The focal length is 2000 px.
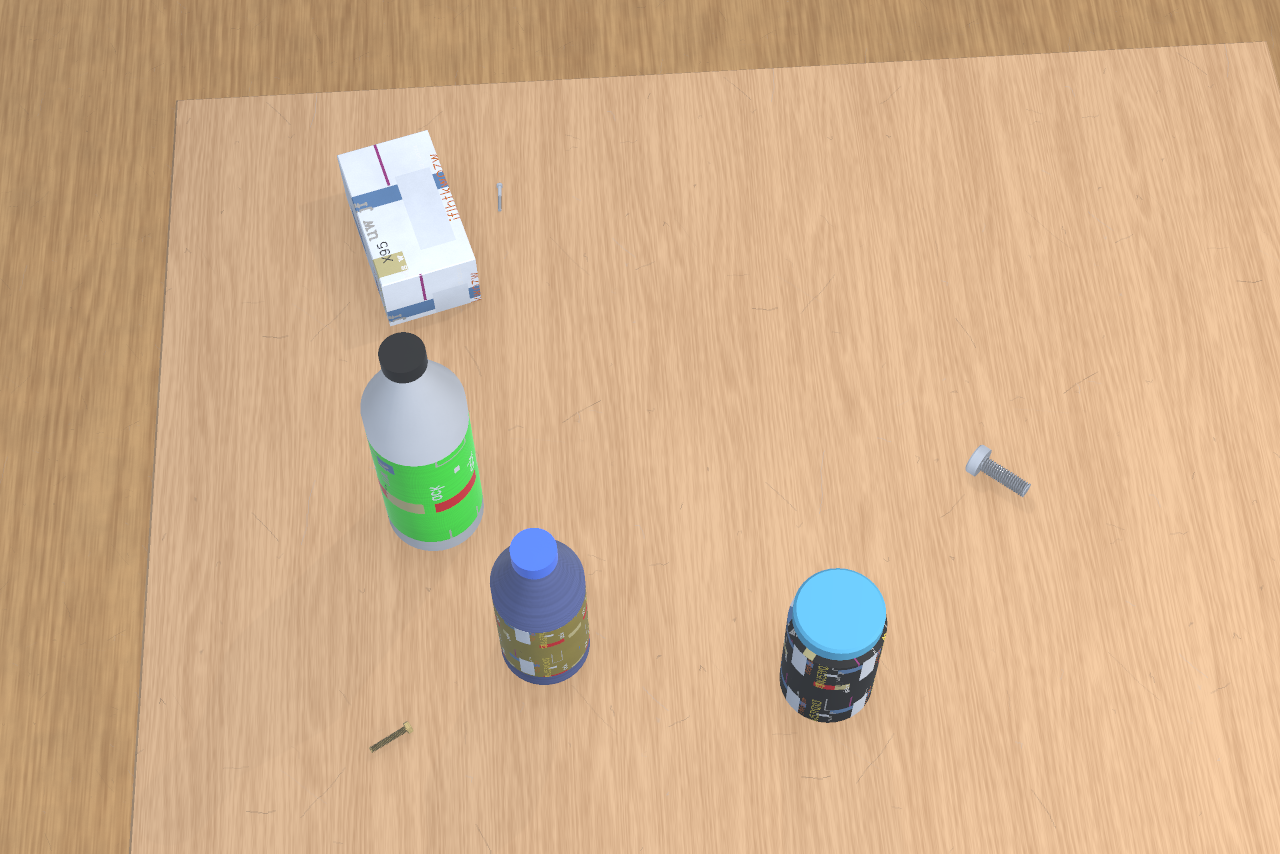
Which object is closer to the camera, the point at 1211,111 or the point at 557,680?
the point at 557,680

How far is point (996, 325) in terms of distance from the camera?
4.984 ft

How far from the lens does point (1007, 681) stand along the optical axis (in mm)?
1381

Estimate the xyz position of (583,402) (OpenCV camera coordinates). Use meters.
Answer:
(-0.042, -0.018, 1.490)

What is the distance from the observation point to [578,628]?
1.329 m

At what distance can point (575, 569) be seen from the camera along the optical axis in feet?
4.254

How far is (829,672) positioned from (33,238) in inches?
66.35

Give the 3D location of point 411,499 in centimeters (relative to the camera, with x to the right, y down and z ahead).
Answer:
(-15.5, 4.9, 136.2)

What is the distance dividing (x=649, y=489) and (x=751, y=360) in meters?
0.133

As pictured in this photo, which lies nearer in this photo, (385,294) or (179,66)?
(385,294)

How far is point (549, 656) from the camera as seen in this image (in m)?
1.338

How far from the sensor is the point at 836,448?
146.9 centimetres

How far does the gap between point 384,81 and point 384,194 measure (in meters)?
1.289

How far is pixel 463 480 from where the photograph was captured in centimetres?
136.6

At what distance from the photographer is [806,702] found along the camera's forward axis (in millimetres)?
1340

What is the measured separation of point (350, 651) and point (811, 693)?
32.4 centimetres

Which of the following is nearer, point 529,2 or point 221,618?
point 221,618
